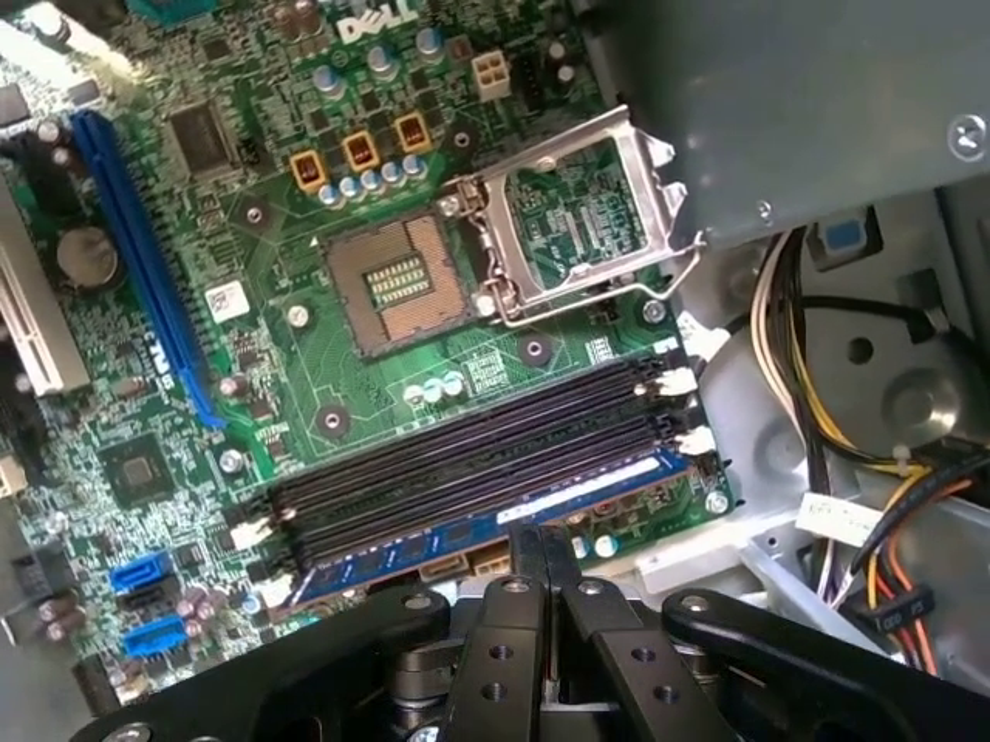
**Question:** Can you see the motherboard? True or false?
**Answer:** true

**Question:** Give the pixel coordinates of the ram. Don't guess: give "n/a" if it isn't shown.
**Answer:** (495, 523)

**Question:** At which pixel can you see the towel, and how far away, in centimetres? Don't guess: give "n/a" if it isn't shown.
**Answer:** n/a

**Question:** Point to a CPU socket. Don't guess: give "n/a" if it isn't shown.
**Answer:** (399, 282)

